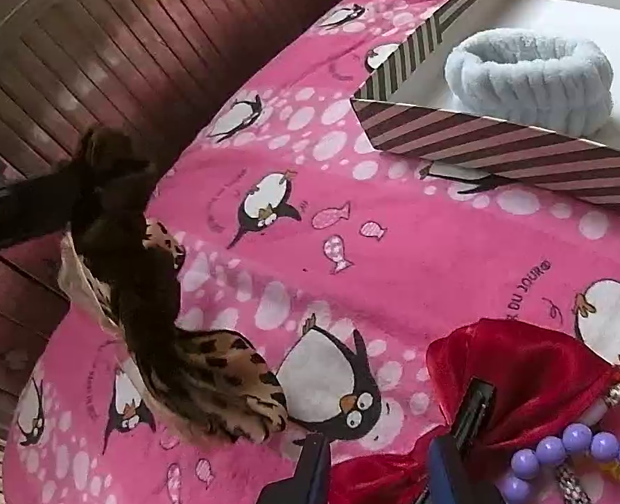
Input: distance between pixel (597, 401) and the red bow clip at (506, 380)?
Output: around 3 centimetres
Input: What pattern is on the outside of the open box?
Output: It has dark and light stripes.
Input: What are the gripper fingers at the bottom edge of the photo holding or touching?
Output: They are open around part of the red bow, but it isn't clear whether they are touching it.
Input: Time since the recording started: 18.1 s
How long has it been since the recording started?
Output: 18.1 seconds
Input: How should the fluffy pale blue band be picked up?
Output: Pinch its soft side gently and lift it straight up so it clears the sides of the box.
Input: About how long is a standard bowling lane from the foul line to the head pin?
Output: About 18 metres (60 feet)
